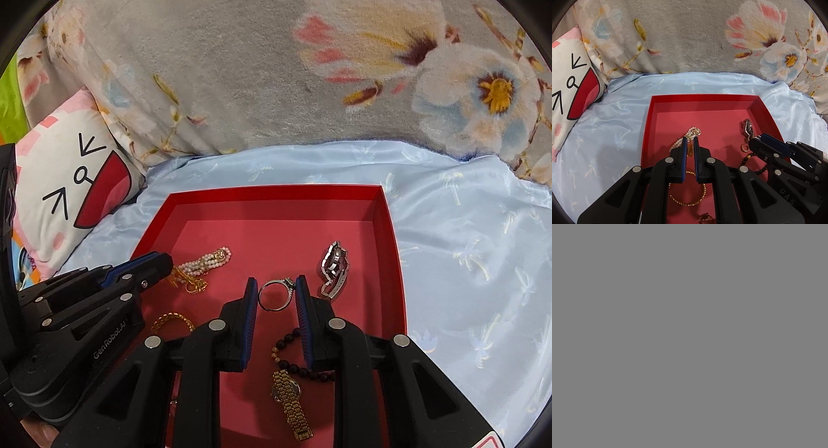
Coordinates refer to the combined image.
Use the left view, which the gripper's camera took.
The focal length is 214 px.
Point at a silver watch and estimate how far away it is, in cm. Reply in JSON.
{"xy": [334, 267], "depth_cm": 17.4}
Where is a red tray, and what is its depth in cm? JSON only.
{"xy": [276, 193], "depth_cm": 21.5}
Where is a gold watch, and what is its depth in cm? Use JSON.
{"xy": [291, 403], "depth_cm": 11.5}
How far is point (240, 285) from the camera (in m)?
0.197
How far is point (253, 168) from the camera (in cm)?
30.6
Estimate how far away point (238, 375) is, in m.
0.142
